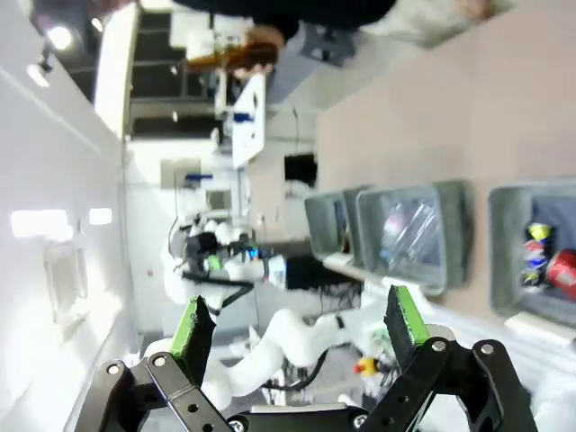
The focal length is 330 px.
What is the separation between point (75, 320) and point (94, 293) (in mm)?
790

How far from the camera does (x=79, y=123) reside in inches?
118.51

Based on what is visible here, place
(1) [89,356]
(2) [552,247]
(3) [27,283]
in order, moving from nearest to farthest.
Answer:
(2) [552,247] → (3) [27,283] → (1) [89,356]

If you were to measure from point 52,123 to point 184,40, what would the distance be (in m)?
4.238

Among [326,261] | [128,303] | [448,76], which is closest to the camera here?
[448,76]

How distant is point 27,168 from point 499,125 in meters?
2.760

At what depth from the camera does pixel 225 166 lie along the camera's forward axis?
19.978 feet

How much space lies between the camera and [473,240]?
57.9cm

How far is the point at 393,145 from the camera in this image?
0.800m

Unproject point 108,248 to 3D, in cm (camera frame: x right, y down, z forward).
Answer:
(-262.8, 38.9, 417.1)

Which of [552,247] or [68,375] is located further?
[68,375]

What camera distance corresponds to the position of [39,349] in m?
1.702

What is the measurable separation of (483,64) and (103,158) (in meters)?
4.740

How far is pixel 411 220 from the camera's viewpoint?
70.7cm

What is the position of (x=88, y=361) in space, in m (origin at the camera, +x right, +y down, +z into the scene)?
(-2.043, 1.403, 2.632)

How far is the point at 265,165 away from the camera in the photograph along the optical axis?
2.402 m

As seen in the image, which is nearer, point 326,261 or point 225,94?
point 326,261

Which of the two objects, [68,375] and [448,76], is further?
[68,375]

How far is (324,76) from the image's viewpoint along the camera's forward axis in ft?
10.057

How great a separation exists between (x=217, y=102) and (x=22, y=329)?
4.430 metres

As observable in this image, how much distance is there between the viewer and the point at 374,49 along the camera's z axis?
2229 mm

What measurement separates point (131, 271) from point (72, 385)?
11.808ft

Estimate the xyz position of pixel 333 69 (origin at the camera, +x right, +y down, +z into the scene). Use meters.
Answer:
(0.393, -1.444, 2.869)
